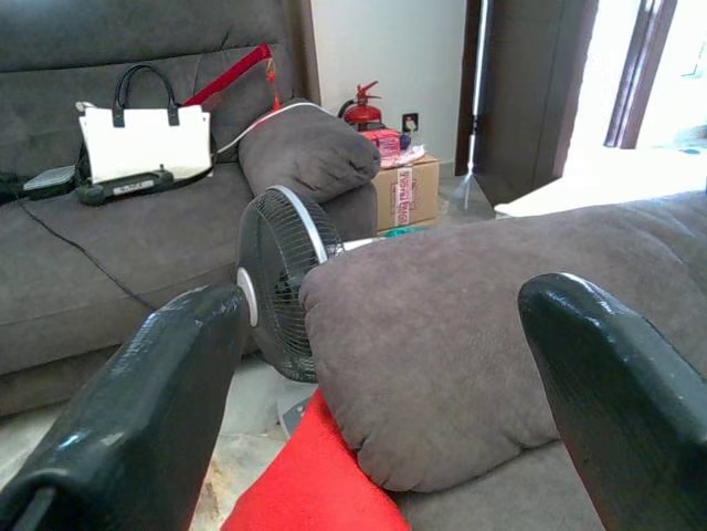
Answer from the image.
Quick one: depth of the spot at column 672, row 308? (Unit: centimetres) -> ~48.4 cm
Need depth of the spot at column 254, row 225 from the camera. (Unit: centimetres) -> ~76.5 cm
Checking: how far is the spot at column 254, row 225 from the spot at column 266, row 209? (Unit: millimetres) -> ~46 mm
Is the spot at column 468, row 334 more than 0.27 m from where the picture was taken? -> yes
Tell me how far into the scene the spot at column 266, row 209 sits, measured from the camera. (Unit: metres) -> ~0.736 m
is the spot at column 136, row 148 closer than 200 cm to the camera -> yes
